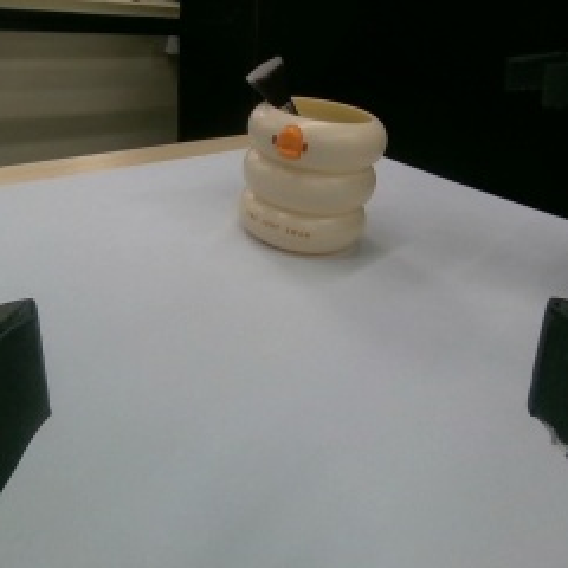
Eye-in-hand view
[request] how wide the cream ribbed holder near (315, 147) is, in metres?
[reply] 0.096 metres.
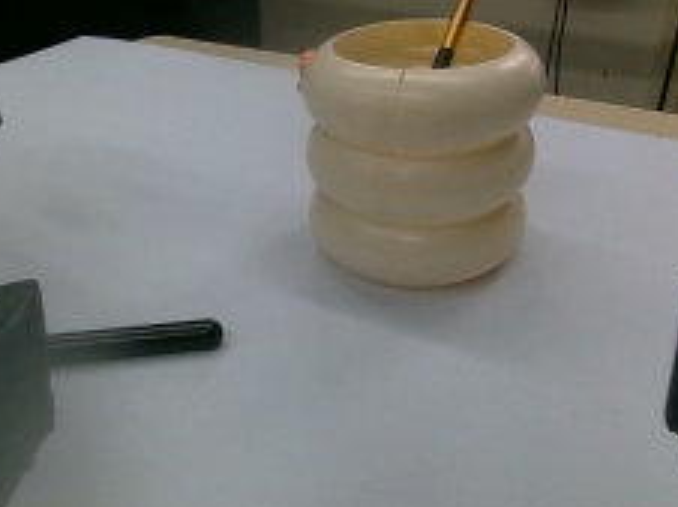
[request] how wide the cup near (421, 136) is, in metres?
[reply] 0.096 metres.
